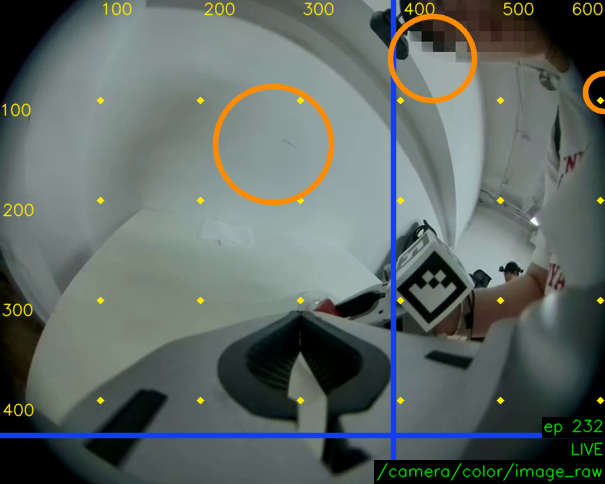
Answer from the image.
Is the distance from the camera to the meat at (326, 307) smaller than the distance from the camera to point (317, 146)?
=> yes
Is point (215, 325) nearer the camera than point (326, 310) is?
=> yes
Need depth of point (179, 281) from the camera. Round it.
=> roughly 7 in
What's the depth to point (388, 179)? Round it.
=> roughly 23 in
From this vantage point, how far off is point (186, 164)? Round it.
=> roughly 10 in
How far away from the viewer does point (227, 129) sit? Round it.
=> roughly 10 in
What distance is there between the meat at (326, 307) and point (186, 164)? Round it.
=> roughly 17 in
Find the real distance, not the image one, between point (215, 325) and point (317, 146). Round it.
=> roughly 19 in
